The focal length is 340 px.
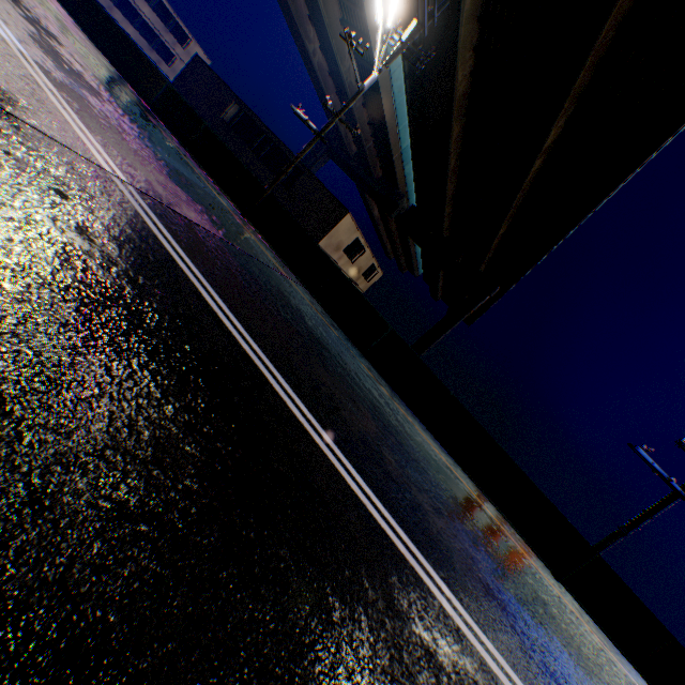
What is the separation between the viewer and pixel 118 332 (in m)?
2.49

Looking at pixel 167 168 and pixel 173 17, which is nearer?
pixel 167 168

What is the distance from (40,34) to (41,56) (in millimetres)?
2377

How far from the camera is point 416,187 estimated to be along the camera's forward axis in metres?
44.3

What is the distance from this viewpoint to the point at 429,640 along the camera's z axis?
9.11ft

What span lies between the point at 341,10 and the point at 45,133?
101 ft

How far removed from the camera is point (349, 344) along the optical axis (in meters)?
10.9

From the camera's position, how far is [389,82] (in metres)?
29.8

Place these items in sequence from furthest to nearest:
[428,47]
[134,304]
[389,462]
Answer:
1. [428,47]
2. [389,462]
3. [134,304]

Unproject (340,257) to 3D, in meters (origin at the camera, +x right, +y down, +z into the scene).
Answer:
(-0.13, -6.91, 27.83)

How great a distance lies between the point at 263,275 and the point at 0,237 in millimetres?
5908

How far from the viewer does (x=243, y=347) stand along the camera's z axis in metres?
4.09

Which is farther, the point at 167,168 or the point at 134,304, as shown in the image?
the point at 167,168

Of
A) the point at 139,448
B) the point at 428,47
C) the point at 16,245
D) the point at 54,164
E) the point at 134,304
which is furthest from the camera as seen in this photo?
the point at 428,47

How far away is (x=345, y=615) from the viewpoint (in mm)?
2234

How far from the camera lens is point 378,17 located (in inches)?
422

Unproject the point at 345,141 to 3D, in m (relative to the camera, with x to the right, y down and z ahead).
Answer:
(0.36, -26.86, 45.84)

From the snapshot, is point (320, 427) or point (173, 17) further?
point (173, 17)

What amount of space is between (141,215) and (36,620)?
4644 mm

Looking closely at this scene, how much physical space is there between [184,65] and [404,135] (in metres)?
34.2

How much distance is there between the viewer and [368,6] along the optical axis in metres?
23.0

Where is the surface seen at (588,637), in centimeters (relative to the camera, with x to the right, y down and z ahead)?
(538, 645, 750)

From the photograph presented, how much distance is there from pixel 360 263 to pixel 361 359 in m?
22.6
